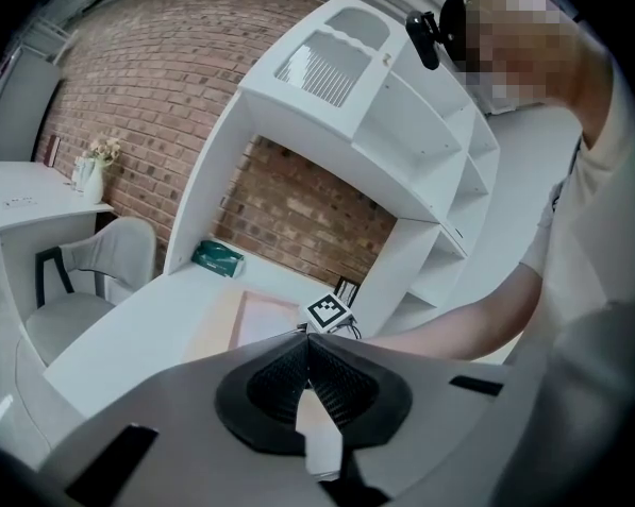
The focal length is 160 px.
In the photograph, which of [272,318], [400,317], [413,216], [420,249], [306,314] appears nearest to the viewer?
[306,314]

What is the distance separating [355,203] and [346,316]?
58.4cm

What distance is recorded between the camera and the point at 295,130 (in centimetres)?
38.2

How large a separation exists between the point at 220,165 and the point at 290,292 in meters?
0.53

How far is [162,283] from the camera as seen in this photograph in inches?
11.69

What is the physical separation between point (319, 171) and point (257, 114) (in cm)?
34.2

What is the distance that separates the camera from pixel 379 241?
79.8 cm

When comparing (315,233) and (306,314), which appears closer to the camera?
(306,314)

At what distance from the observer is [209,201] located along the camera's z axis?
417 millimetres

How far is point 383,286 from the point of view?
0.62 m

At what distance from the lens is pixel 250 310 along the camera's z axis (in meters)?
0.41

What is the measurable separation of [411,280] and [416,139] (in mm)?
583

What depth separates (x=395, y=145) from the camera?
605mm

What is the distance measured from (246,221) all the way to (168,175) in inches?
16.35

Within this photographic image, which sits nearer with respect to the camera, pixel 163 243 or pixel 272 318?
pixel 272 318

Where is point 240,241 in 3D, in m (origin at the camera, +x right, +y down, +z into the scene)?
(-0.329, -0.051, 0.646)

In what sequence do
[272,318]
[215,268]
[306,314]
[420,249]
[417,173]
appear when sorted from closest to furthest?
[306,314], [272,318], [215,268], [420,249], [417,173]

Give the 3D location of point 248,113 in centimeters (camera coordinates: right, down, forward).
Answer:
(-18.8, -39.8, 34.4)

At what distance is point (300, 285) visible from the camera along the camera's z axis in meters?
0.67

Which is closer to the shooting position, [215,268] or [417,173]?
[215,268]

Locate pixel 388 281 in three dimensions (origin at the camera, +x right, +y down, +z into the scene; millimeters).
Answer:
(284, 109, 608)

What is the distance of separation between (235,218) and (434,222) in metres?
0.77

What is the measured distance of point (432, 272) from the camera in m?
0.70
